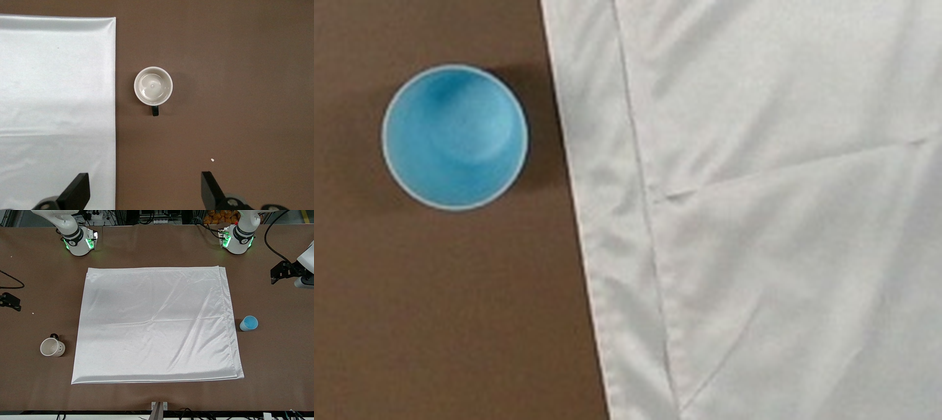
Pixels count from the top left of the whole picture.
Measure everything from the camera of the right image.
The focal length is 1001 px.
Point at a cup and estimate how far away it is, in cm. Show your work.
Position in the image: (459, 135)
Edge pixels: (382, 138), (529, 138)
Size in the image = 529 - 382 = 147 px
Real size ≈ 8.6 cm
Distance = focal length * real size / size in the image = 1001 * 8.6 / 147 = 58.6 cm
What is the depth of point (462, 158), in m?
0.59
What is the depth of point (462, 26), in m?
0.60
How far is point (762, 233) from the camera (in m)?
0.61
